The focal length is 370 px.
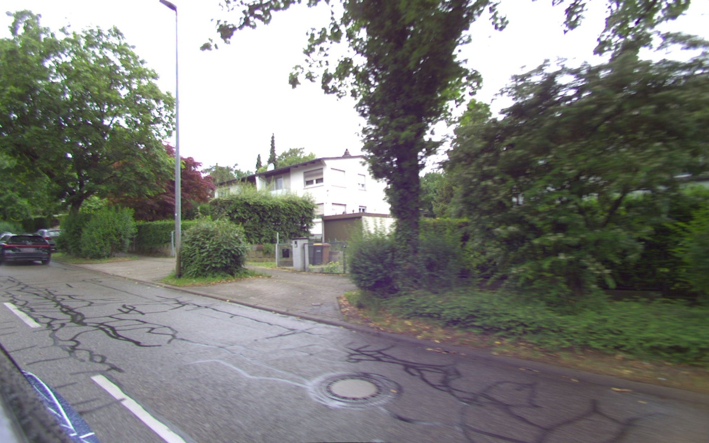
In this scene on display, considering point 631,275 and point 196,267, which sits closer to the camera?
point 631,275

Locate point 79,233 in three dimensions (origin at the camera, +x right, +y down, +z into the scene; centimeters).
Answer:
(-1457, 67, 1994)

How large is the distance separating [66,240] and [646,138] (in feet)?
80.1

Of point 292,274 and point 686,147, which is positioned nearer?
point 686,147

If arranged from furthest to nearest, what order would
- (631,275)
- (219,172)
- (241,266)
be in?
1. (219,172)
2. (241,266)
3. (631,275)

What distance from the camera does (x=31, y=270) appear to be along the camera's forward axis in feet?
49.3

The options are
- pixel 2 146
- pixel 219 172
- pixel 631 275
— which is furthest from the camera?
pixel 219 172

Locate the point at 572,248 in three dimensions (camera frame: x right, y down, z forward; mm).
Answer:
(3227, 396, 5330)

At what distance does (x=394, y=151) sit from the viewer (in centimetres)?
686

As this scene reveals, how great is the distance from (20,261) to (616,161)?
1976cm

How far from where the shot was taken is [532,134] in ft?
16.8

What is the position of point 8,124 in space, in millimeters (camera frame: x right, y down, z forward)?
(-17632, -4820, 19094)

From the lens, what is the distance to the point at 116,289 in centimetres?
1020

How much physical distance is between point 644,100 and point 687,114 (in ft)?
2.38

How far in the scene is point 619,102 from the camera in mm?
4357

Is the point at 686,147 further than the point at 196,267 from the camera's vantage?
No

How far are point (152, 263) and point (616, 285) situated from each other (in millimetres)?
18277

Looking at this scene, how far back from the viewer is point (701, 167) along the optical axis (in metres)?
4.56

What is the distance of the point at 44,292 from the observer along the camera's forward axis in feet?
30.1

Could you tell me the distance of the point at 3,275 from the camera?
13.1 meters

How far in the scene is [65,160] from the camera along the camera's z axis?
19722mm

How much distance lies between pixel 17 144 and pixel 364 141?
19.6 m

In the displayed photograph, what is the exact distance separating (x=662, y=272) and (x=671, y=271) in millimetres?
177
